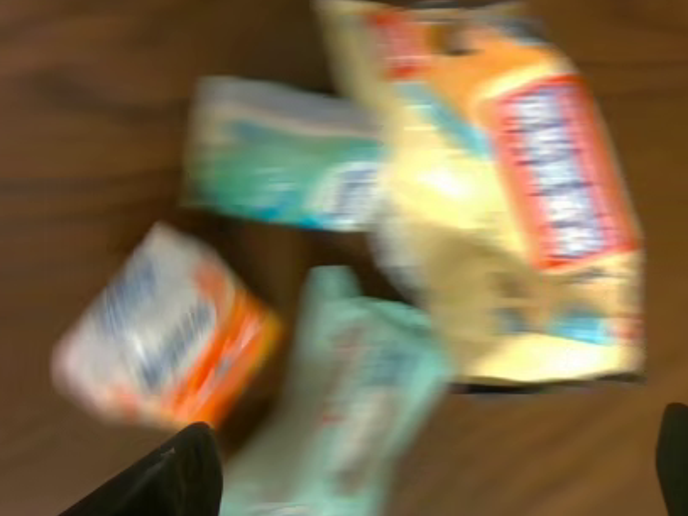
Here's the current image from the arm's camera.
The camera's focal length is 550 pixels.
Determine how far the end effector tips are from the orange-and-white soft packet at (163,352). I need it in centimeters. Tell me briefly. Around 14.4cm to the orange-and-white soft packet at (163,352).
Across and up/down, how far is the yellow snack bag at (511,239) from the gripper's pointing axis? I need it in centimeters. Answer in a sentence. You'd move 3.7cm right and 2.0cm down.
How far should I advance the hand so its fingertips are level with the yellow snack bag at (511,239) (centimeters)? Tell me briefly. Roughly 15.4cm ahead of the tips.
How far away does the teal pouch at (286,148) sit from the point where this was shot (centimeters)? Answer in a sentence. It's about 22.2cm away.
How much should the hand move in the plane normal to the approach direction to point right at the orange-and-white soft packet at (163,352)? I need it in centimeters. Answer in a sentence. Go 9.8cm left and 4.3cm down.
